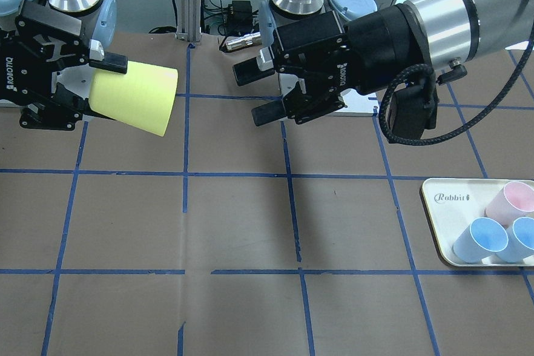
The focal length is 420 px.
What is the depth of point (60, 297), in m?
0.81
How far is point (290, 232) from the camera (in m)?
0.91
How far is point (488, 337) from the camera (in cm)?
81.6
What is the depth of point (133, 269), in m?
0.85
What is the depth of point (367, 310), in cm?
83.1
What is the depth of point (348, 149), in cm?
103.2
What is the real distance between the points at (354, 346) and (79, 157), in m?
0.72
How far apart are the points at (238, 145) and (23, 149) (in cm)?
50.6
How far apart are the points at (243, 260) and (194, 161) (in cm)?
26.9
